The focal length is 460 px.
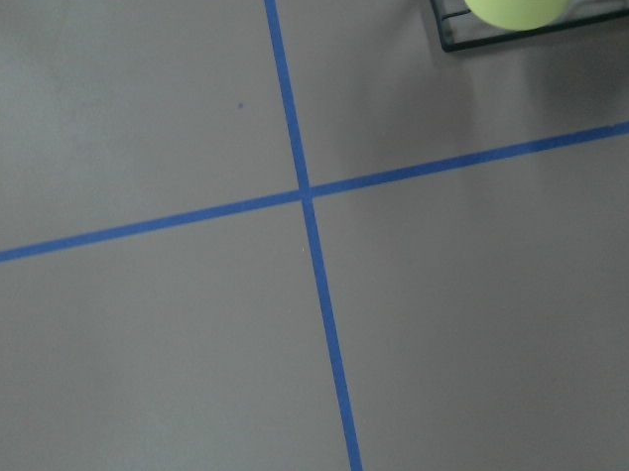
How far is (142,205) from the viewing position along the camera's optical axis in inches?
17.13

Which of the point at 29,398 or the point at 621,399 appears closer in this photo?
the point at 621,399

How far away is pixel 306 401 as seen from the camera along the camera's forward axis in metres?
0.41

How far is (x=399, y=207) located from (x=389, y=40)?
154mm

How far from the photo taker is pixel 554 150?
0.40 meters

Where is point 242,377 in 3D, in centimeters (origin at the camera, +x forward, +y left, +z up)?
(41.7, 6.5, -12.9)

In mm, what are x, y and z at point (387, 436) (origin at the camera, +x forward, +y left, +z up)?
(403, -64, -177)

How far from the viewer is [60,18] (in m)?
0.45

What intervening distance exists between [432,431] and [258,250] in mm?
221

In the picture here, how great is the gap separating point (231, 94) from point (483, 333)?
1.033 ft

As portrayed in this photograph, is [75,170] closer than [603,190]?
No

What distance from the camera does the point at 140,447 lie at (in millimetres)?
423

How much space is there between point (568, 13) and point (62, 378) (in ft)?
1.87

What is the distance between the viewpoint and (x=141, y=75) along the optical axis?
44.3 cm

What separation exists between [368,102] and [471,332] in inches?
8.85

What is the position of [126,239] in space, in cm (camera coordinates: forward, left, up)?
(43.5, 17.7, -0.4)

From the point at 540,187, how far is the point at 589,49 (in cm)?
13.1

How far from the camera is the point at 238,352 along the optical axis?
0.42m

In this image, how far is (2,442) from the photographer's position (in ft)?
1.43

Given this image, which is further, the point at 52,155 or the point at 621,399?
the point at 52,155

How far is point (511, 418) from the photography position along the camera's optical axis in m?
0.39
